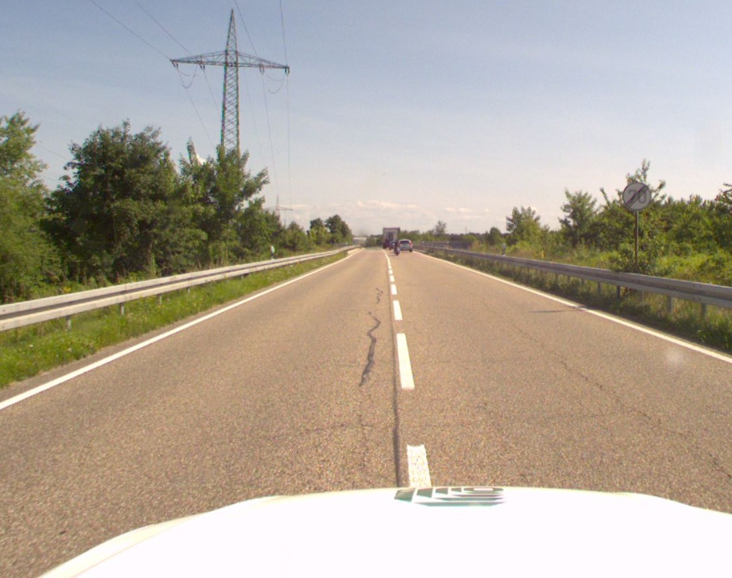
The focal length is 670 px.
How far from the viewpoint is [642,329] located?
10.3 meters

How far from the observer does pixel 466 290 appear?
19498mm

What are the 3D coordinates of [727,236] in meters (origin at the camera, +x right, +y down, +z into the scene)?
(13.69, -1.92, 23.70)

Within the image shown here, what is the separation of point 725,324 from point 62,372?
28.1ft

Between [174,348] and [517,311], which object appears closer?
[174,348]

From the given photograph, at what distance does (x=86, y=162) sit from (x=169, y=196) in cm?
411

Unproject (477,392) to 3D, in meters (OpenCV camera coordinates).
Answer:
(1.13, 1.00, 6.61)

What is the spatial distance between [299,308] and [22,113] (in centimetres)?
2619

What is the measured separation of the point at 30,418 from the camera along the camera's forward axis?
247 inches

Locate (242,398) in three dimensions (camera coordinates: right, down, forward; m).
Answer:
(-1.15, 1.03, 6.71)

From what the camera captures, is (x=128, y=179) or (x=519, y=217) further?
(x=519, y=217)

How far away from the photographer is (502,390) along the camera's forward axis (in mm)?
6573

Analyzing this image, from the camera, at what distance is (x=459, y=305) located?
15.1 m

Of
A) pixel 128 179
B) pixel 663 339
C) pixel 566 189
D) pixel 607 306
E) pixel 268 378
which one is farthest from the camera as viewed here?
pixel 566 189

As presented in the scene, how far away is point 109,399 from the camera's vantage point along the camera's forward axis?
6893 millimetres

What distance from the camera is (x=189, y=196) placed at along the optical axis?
108ft

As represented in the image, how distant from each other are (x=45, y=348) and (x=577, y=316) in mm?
8648

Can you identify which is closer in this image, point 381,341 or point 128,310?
point 381,341

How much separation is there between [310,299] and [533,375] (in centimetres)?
1076

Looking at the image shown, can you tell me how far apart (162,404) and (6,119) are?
33.7 metres

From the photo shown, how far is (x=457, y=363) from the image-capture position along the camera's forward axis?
8156 mm

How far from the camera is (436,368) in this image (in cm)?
797

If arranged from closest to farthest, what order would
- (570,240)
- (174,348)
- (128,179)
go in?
(174,348), (128,179), (570,240)
